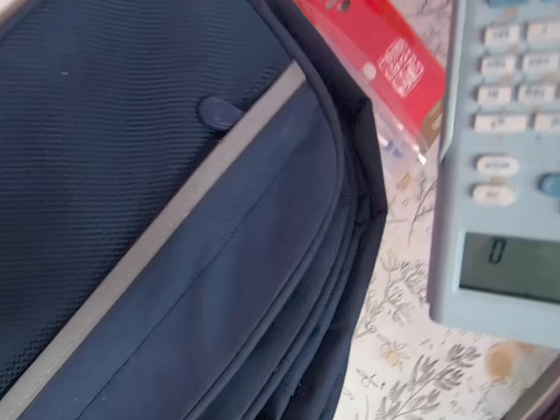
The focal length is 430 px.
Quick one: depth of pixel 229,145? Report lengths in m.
0.193 m.
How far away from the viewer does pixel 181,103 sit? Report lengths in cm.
18.8 cm.
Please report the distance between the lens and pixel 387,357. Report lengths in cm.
35.4 cm.
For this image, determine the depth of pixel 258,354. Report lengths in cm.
19.5 cm.
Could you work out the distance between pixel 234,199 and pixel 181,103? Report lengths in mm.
47 mm.
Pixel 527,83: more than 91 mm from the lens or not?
Yes.
